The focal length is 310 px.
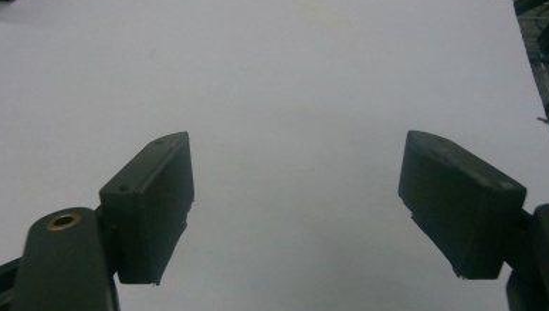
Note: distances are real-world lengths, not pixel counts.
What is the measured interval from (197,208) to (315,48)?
0.442 ft

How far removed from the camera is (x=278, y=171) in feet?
0.532

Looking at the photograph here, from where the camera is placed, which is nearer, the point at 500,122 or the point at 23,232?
the point at 23,232

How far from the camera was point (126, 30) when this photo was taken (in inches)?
9.28

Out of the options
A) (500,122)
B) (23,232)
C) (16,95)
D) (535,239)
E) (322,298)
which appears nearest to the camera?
(535,239)

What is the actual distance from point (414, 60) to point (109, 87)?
0.667ft

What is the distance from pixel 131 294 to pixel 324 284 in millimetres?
83

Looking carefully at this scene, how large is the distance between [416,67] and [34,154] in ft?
0.784

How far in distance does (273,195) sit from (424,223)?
7.8 centimetres

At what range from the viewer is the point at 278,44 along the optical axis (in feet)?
0.715

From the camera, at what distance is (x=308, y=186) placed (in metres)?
0.157

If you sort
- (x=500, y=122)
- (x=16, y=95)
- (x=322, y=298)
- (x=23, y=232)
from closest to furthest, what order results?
(x=322, y=298) → (x=23, y=232) → (x=500, y=122) → (x=16, y=95)

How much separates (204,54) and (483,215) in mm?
194

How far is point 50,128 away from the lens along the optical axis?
7.32 inches

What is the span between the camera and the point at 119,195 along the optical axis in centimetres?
6.9

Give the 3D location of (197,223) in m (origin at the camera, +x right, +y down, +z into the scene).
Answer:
(-0.037, 0.033, 0.148)

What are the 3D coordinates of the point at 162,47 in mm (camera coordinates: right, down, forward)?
(-81, -78, 222)

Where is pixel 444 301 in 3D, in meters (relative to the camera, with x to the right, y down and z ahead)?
(0.070, 0.060, 0.125)

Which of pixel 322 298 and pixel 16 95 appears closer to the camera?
pixel 322 298

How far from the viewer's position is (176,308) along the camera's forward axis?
12.9cm

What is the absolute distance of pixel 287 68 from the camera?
0.204 meters

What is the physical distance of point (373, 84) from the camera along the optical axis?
19.3 centimetres

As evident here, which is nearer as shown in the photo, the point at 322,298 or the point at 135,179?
the point at 135,179
